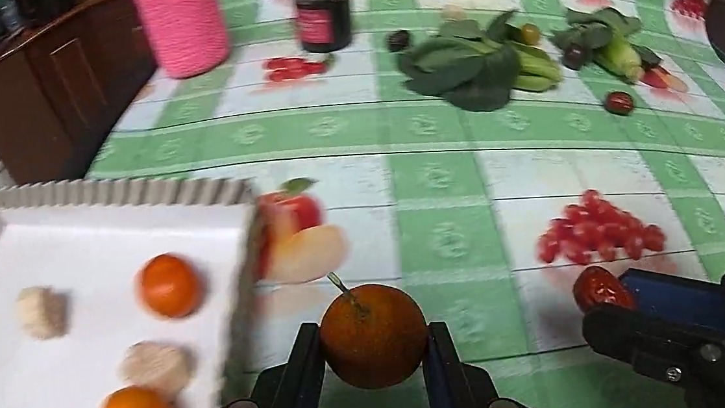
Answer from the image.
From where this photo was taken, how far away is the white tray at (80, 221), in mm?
206

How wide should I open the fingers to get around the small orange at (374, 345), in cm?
3.0

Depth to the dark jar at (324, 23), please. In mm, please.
332

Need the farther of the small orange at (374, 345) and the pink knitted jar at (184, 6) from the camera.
pink knitted jar

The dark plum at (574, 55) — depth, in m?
0.323

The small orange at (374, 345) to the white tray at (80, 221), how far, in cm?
21.8

